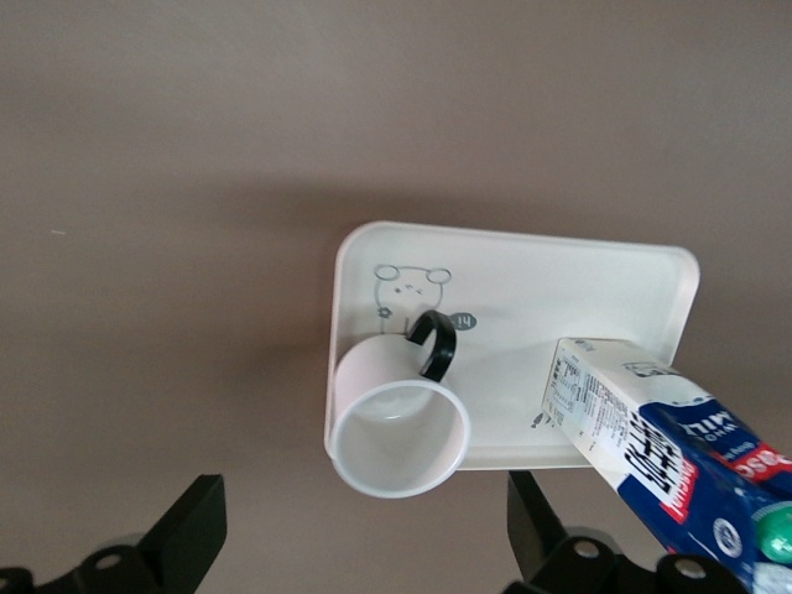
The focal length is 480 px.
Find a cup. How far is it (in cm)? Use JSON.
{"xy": [400, 433], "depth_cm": 41.0}
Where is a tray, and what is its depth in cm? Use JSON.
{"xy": [515, 293], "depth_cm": 39.1}
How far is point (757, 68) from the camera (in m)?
0.36
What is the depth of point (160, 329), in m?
0.35
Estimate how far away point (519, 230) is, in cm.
37.3
